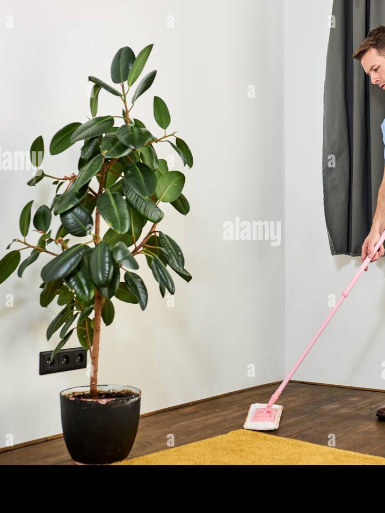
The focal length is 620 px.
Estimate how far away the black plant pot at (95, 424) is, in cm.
175.0
